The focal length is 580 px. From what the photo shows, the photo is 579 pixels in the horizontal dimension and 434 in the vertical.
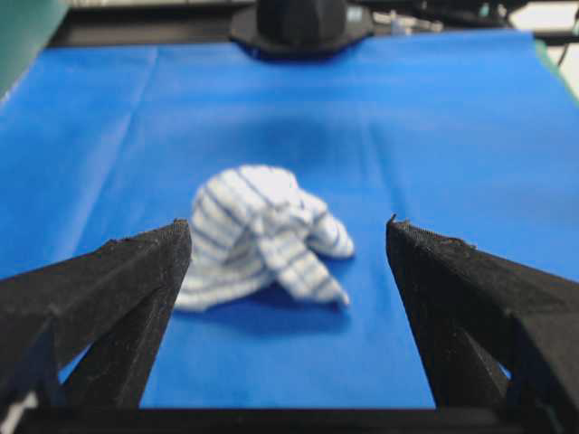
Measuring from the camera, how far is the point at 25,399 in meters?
0.088

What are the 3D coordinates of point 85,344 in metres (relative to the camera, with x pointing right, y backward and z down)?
(-0.033, -0.099, 0.023)

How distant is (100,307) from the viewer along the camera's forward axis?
4.10 inches

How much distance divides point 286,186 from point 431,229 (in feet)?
0.444

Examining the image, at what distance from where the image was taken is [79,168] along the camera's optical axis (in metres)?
0.588

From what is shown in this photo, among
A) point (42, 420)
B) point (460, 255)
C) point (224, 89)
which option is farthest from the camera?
point (224, 89)

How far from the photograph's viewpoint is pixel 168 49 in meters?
0.816

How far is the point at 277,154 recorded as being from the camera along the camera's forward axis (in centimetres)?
59.1

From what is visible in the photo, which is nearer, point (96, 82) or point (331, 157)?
point (331, 157)

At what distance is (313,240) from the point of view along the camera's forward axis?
46.2cm

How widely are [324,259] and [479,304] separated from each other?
0.369 meters

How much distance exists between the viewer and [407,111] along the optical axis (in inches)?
25.55

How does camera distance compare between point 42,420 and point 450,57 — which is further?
point 450,57

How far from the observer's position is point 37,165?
59.6 centimetres

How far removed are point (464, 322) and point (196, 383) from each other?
309 millimetres

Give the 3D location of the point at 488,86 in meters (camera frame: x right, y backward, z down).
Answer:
(0.250, -0.689, -0.152)

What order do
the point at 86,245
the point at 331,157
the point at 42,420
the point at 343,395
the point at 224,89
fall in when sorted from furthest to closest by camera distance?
1. the point at 224,89
2. the point at 331,157
3. the point at 86,245
4. the point at 343,395
5. the point at 42,420

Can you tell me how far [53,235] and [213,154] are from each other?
177 mm

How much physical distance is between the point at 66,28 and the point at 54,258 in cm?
58.4

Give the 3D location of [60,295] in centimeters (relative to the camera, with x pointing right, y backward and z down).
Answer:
(-3.9, -10.1, 1.4)

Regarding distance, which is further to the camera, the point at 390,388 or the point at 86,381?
the point at 390,388

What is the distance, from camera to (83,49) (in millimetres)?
833

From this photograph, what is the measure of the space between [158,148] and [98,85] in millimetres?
192
